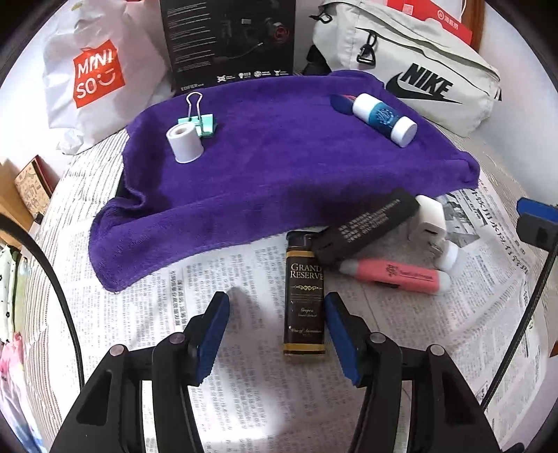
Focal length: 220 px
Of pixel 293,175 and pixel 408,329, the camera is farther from pixel 293,175.
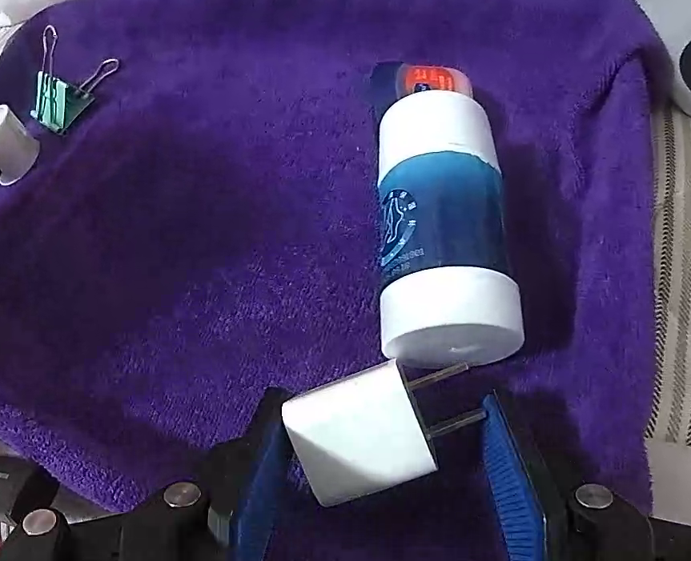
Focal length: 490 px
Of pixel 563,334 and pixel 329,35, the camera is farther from pixel 329,35.
